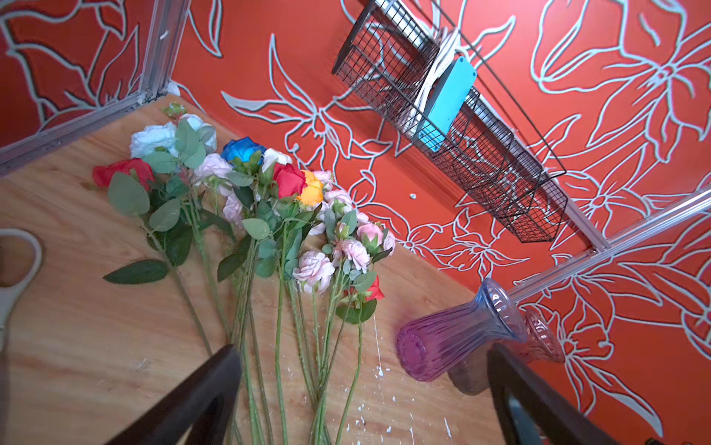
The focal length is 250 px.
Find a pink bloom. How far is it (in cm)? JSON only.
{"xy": [314, 271], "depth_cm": 41.4}
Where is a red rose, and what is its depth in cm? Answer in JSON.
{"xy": [290, 178], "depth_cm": 38.8}
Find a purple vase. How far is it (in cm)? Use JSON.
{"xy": [438, 339], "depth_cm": 43.4}
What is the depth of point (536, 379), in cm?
7.1
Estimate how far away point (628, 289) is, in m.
0.705
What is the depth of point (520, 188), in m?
0.645
